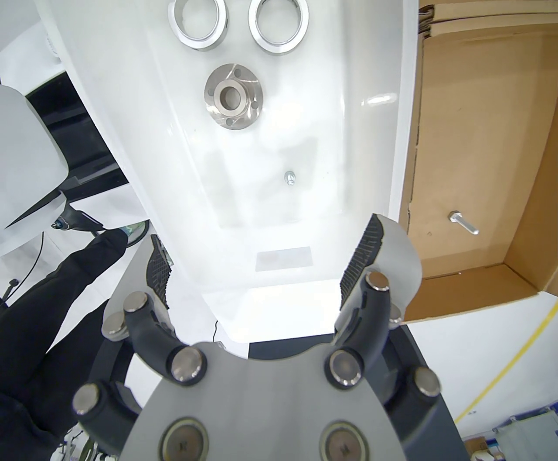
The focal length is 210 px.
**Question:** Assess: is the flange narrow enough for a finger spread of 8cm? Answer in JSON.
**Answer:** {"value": true}

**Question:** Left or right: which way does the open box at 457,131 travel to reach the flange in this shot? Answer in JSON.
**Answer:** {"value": "left"}

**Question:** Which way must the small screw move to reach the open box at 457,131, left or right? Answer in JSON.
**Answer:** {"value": "right"}

